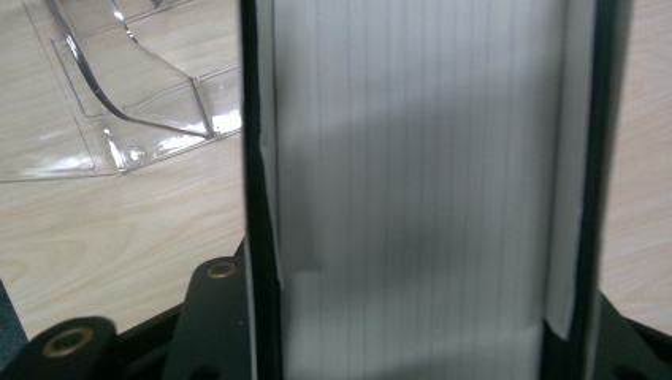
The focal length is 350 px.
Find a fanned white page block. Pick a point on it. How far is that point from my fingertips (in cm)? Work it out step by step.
Where the fingertips would meet: pixel (365, 213), depth ~ 11.4 cm
Fanned white page block: pixel (411, 122), depth ~ 5.6 cm
Ahead = object depth - fingertip depth = 5.6 - 11.4 = -5.8 cm
Right of the fingertips ~ 0.3 cm
Down from the fingertips ~ -1.8 cm
Total distance = sqrt(ahead**2 + right**2 + down**2) = sqrt((-5.8)**2 + 0.3**2 + (-1.8)**2) = 6.1 cm
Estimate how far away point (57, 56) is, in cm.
24.6
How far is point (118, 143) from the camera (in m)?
0.254
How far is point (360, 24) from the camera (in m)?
0.053
